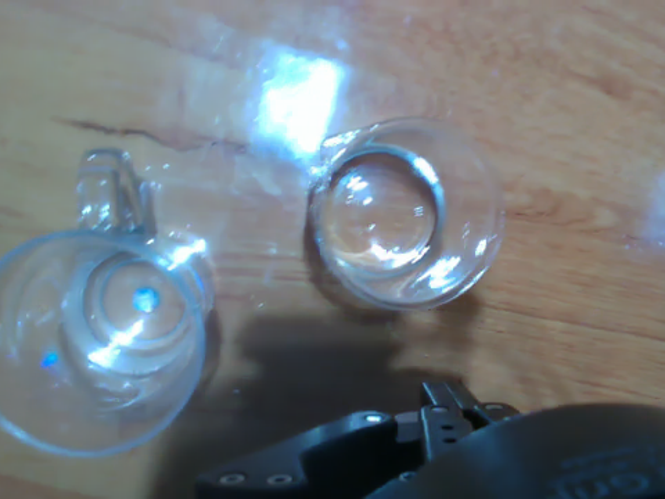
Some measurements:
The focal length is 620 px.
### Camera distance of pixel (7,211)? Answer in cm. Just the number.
36.7

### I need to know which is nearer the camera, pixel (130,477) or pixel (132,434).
pixel (132,434)

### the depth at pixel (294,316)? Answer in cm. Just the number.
38.6

